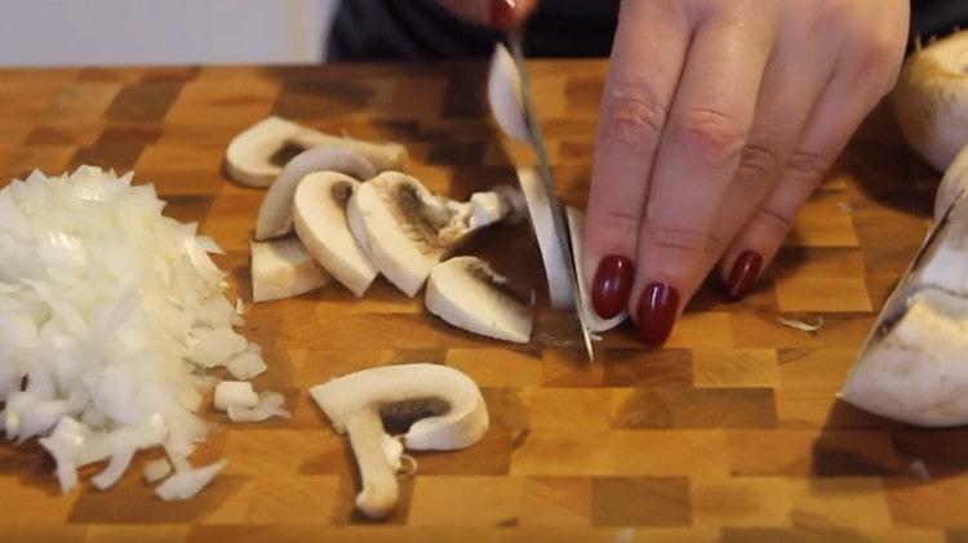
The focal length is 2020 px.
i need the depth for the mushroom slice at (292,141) 22.5 inches
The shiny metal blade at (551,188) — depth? 19.8 inches
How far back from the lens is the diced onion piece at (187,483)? 17.5 inches
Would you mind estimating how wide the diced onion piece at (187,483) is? 0.2 inches
